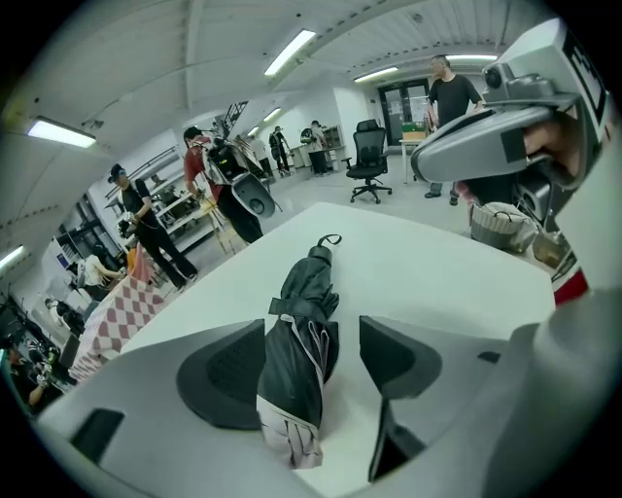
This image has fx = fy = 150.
### How far off is the point at [189, 259] from whoever took this picture? Round it.
222cm

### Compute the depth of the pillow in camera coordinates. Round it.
I can't find the pillow in this picture.

### Where in the image do you see the umbrella, and how far from the camera (in cm)?
[296, 340], 11cm

### What's the as-the-crow-flies distance from the point at [402, 142] to the point at [291, 206]? Round it.
219cm

